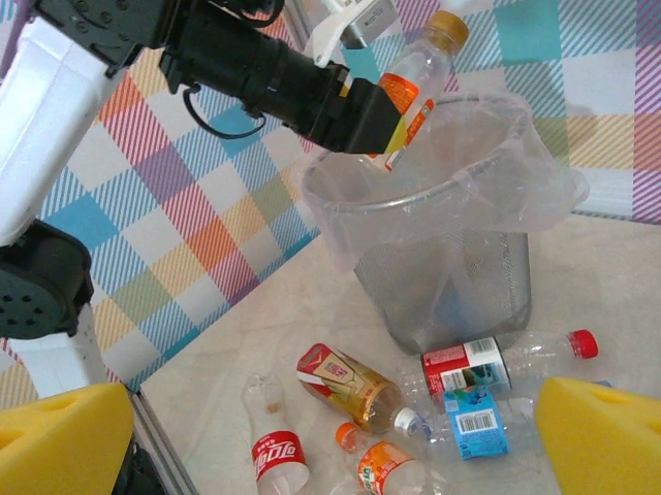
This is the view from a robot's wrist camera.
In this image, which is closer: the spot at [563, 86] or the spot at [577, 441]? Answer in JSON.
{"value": "spot at [577, 441]"}

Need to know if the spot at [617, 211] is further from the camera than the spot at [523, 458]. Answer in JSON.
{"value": true}

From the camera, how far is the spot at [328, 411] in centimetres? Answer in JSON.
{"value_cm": 55.9}

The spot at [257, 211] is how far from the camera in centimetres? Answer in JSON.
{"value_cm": 92.0}

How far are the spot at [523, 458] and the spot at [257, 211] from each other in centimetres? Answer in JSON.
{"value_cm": 68.7}

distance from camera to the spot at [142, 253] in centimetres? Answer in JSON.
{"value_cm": 78.0}

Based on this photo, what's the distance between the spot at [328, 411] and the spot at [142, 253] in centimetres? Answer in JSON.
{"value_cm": 47.5}

